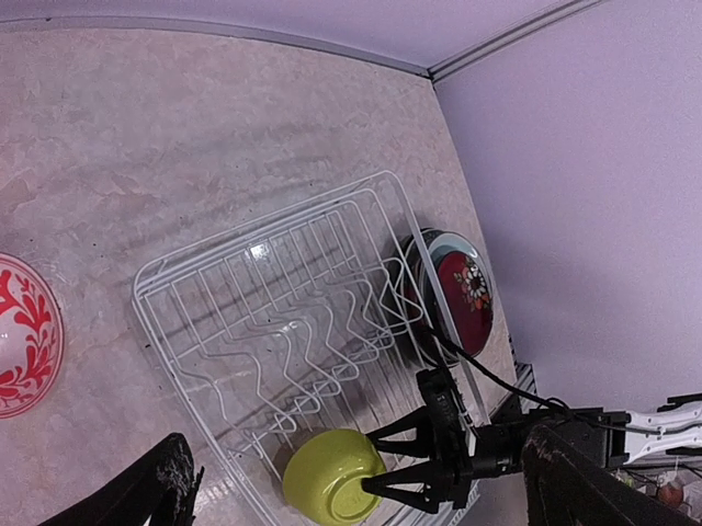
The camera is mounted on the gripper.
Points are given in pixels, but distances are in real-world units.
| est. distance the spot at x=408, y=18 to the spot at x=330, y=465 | 67.5 centimeters |
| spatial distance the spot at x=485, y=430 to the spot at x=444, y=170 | 52.4 centimeters |
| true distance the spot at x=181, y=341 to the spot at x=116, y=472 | 14.3 centimeters |
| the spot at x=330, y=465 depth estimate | 33.8 centimeters |
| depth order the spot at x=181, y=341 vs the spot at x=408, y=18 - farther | The spot at x=408, y=18 |
